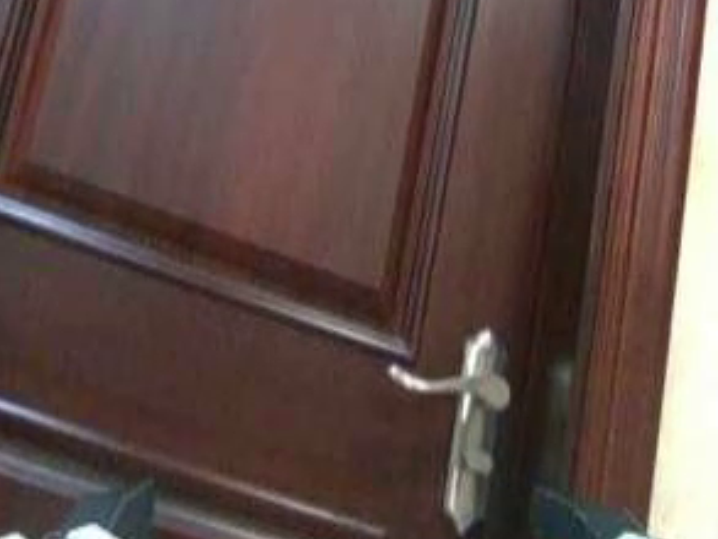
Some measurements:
Q: distance the surface at (415, 126) and the surface at (410, 444)
1. 243 millimetres
2. 404 millimetres
3. 146 millimetres
A: 1. 243 millimetres
Q: is the surface at (371, 290) closer than 1700 millimetres to the camera
1. Yes
2. No
A: 1. Yes
Q: Depth of the surface at (572, 302) from the viewer?
1. 503 millimetres
2. 331 millimetres
3. 764 millimetres
4. 1160 millimetres
A: 3. 764 millimetres
Q: What is the distance between the surface at (371, 290) and the surface at (655, 466), measured point to point?
1. 609 millimetres
2. 284 millimetres
A: 2. 284 millimetres
Q: distance from camera to the surface at (253, 287)?
1. 1414 millimetres
2. 2600 millimetres
3. 4781 millimetres
4. 769 millimetres
A: 4. 769 millimetres
Q: How far from the camera would you say the surface at (655, 466) is?
1. 407 millimetres
2. 229 millimetres
3. 129 millimetres
4. 722 millimetres
A: 4. 722 millimetres
Q: How far from the camera would you say the surface at (415, 126) is?
1. 427 millimetres
2. 824 millimetres
A: 2. 824 millimetres
